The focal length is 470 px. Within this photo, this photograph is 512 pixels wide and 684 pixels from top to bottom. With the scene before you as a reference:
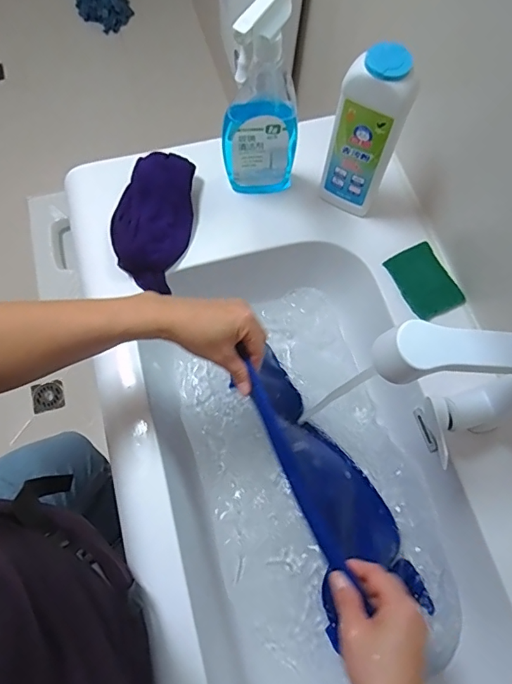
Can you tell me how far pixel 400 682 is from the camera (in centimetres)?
35.0

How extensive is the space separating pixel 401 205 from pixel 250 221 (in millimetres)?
217

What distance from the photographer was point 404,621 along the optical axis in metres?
0.379

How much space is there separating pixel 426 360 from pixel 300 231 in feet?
1.144

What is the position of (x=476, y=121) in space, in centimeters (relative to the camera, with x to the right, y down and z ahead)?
(33.8, -33.8, 72.4)

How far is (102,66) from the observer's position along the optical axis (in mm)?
2010

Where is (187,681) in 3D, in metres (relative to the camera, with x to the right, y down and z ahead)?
(-0.069, 0.338, 0.470)

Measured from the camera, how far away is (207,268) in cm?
64.7

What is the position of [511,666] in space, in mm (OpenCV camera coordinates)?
(262, 332, 484)

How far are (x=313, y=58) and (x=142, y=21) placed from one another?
1466mm

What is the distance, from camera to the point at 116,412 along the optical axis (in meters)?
0.569

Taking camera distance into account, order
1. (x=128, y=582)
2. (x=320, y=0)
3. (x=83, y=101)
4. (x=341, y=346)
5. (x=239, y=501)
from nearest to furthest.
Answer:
(x=128, y=582), (x=239, y=501), (x=341, y=346), (x=320, y=0), (x=83, y=101)

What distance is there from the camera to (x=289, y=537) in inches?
24.52

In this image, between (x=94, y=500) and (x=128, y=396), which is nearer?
(x=128, y=396)

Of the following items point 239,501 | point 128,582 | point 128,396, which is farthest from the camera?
point 239,501

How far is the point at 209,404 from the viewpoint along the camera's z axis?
688 millimetres

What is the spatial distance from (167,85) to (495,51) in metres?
1.715

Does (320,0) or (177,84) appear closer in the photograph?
(320,0)

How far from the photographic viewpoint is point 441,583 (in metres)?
0.593

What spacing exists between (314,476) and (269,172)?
0.404m

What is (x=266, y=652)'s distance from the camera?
1.902 ft

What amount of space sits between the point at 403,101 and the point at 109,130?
6.489ft

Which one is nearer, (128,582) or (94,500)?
(128,582)
